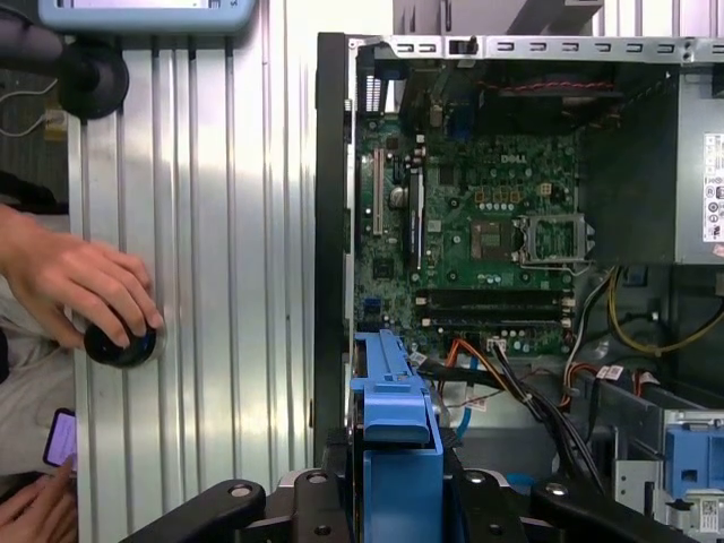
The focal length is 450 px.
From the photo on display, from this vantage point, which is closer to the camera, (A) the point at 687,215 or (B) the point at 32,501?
(A) the point at 687,215

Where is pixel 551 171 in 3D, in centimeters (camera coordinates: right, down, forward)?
(19.7, -10.8, 45.8)

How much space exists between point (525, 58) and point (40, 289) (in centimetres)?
45.2

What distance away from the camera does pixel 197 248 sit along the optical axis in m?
0.484

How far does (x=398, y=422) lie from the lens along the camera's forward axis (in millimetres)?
125

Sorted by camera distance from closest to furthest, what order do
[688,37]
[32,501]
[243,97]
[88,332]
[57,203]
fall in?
[688,37]
[88,332]
[243,97]
[32,501]
[57,203]

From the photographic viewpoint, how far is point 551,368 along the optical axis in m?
0.465

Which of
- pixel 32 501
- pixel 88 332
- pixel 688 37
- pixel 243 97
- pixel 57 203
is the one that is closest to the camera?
pixel 688 37

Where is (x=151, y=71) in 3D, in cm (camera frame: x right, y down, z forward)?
(-22.5, -22.1, 48.0)

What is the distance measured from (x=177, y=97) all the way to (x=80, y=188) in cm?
14.3

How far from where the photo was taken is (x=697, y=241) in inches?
12.53

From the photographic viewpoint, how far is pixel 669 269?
0.468 meters

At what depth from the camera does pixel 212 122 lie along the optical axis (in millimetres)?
481

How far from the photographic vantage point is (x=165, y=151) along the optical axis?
1.579 ft

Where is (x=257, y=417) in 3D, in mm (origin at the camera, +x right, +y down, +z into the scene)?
(-110, 153, 484)

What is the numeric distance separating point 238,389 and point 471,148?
0.354m

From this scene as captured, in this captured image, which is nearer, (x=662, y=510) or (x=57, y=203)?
(x=662, y=510)

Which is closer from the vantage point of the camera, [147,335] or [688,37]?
[688,37]

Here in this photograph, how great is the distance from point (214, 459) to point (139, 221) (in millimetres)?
271

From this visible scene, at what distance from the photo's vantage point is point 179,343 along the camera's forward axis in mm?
487

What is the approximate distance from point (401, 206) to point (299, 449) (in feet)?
0.919

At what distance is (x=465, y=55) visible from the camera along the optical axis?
304 millimetres

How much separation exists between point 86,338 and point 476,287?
15.36 inches
